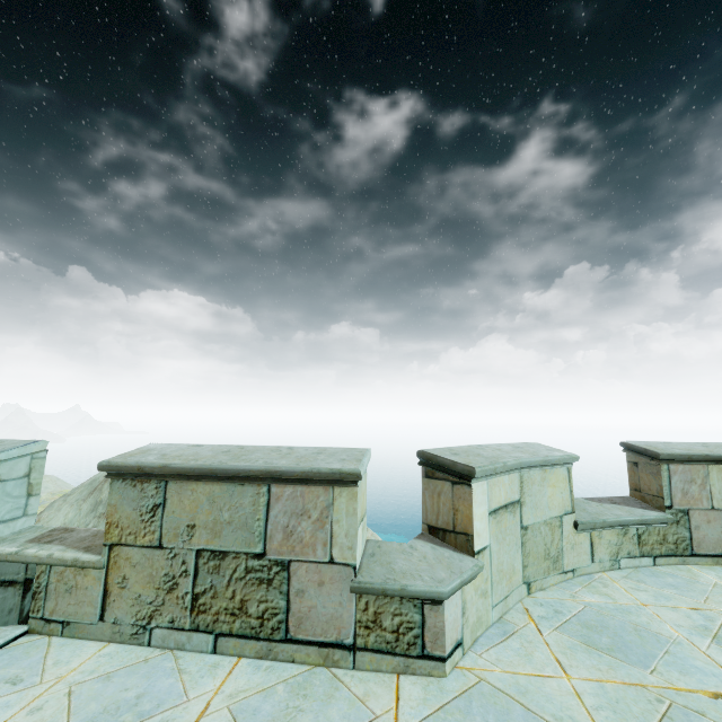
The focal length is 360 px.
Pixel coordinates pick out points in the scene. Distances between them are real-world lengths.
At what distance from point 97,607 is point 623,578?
554 centimetres

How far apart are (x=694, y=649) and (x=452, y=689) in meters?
2.18

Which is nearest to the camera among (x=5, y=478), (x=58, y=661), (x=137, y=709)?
(x=137, y=709)

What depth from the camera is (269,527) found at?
296cm

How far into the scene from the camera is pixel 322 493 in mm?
2936

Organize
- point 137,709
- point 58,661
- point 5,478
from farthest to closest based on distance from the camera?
point 5,478, point 58,661, point 137,709

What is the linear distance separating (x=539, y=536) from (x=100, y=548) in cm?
447

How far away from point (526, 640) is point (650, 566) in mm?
2808

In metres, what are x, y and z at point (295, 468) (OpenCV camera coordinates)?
(-0.54, 0.88, 2.93)

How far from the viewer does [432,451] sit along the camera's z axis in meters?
3.70

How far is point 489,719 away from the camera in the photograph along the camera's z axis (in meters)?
2.28

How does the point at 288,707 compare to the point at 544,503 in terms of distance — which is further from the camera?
the point at 544,503

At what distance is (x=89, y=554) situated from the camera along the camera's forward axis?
3.18 metres

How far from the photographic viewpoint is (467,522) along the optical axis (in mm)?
3293

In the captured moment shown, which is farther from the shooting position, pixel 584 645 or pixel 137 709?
pixel 584 645

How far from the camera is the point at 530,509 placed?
4.05m

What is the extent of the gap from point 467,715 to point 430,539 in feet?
4.17

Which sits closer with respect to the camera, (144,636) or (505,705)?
(505,705)

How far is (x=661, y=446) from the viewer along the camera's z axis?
522 centimetres

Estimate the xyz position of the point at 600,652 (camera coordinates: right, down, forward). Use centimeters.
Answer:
(195, 237, 294)

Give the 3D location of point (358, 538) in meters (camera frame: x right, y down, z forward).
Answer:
(-0.02, 1.42, 2.89)

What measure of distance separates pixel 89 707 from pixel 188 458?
165 centimetres

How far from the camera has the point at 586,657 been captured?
9.45 ft
